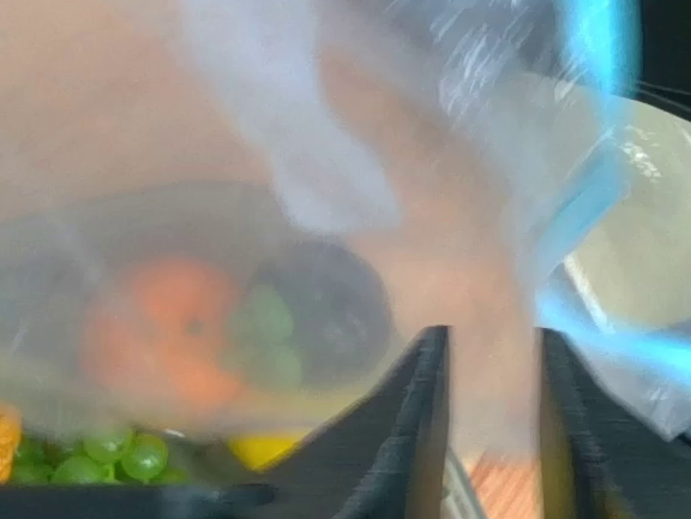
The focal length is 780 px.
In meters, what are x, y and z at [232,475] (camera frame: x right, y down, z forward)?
(-0.047, 0.095, 0.359)

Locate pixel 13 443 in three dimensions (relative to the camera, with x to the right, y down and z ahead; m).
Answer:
(-0.116, 0.066, 0.307)

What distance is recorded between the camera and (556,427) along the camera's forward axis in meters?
0.092

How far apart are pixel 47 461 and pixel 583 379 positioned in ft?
0.938

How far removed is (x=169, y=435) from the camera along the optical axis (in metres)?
0.359

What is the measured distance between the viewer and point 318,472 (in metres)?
0.083

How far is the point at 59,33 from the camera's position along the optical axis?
431 millimetres

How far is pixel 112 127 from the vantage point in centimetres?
43.0

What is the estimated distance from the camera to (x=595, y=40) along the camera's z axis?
149 mm

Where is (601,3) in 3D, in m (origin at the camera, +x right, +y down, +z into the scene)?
(0.049, -0.050, 0.143)

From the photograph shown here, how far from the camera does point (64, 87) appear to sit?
42.5cm

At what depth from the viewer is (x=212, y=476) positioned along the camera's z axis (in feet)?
1.173

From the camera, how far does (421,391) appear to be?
0.358 ft
